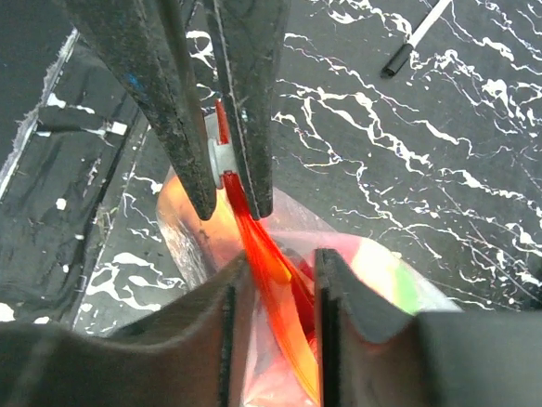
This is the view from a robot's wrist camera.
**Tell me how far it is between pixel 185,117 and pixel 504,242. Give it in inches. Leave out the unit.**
18.8

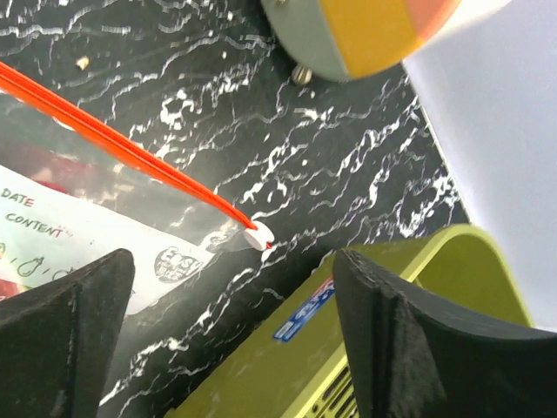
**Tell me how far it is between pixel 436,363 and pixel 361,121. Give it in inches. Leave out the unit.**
19.2

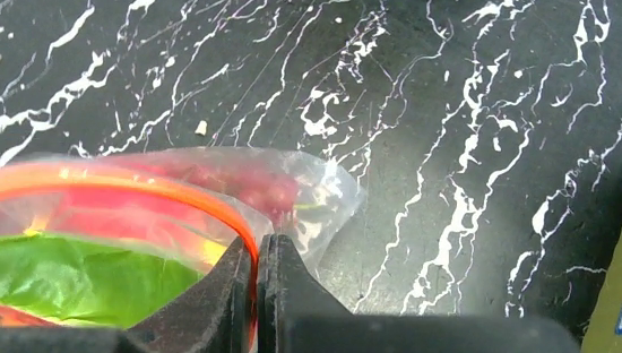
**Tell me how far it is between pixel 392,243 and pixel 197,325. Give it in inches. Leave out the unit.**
11.5

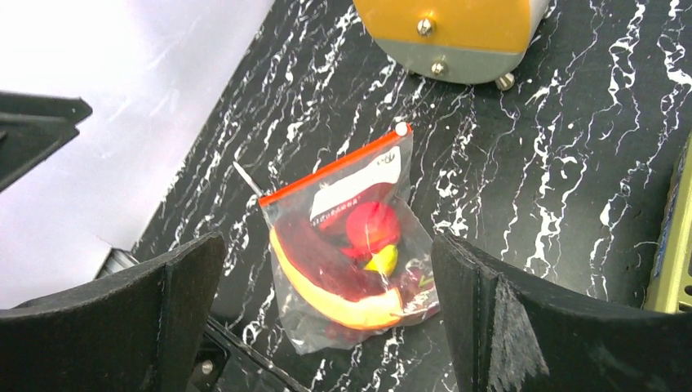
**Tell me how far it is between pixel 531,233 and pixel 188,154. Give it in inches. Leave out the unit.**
26.9

